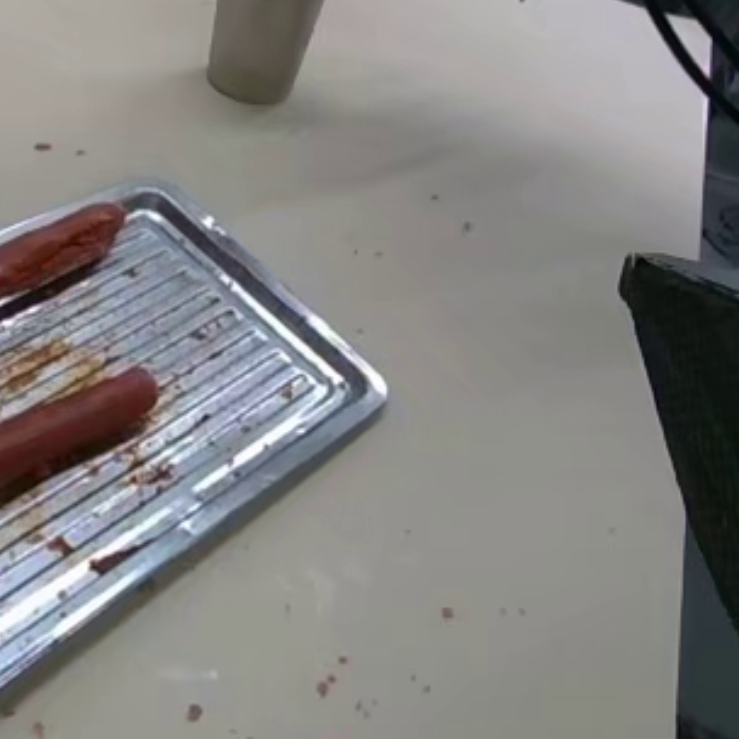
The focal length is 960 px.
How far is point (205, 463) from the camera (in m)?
0.30
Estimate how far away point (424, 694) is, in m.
0.27
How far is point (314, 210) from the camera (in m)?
0.43
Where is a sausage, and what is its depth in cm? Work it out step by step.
Pixel: (81, 424)
Edges: (30, 408), (54, 464)
Apparent size = √((54 - 30)² + (464 - 408)²) = 61 px
Real size ≈ 1.8 cm
Distance = focal length · real size / apparent size = 960 · 1.8 / 61 = 28.3 cm
